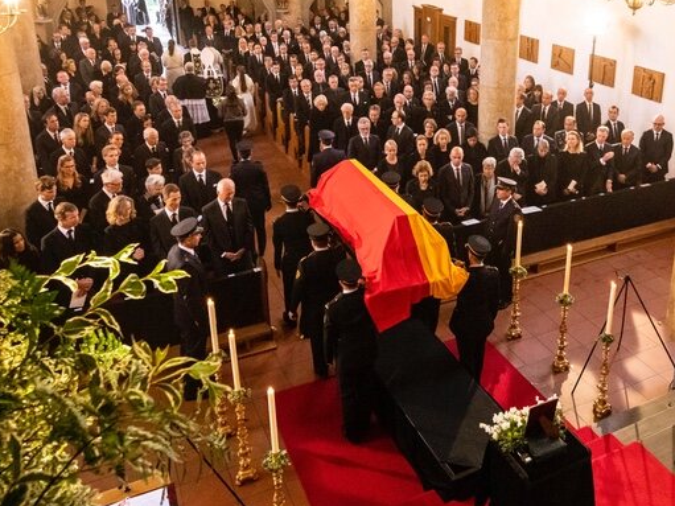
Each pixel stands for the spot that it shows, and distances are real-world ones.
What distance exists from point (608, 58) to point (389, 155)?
571cm

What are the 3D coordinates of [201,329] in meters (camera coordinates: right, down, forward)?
(-1.12, 0.63, 6.57)

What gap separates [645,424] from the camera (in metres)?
6.20

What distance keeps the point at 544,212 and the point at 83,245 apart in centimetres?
484

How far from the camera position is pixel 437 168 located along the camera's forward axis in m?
10.1

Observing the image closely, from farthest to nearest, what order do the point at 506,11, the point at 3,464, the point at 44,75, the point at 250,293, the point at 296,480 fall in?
the point at 44,75 > the point at 506,11 > the point at 250,293 > the point at 296,480 > the point at 3,464

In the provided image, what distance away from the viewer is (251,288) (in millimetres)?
7401

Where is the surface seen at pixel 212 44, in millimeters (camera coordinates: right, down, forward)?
(-3011, -5007, 19248)

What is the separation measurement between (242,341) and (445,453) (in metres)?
2.68

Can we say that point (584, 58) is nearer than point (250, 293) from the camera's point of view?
No

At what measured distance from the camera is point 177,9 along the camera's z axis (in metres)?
24.5

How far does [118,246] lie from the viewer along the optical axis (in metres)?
7.37

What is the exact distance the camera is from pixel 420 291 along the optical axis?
6.40 metres

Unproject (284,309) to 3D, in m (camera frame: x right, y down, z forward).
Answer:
(-0.55, 0.59, 8.24)

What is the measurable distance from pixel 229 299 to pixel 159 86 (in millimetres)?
6012

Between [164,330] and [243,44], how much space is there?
1110 cm

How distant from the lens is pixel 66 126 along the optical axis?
11.2 metres

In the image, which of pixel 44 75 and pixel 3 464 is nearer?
pixel 3 464

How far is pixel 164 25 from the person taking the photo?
2779 cm

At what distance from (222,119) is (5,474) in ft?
39.4

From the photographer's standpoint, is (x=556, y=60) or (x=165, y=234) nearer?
(x=165, y=234)

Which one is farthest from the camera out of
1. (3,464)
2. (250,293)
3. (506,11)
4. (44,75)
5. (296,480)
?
(44,75)

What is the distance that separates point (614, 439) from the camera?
5972 mm
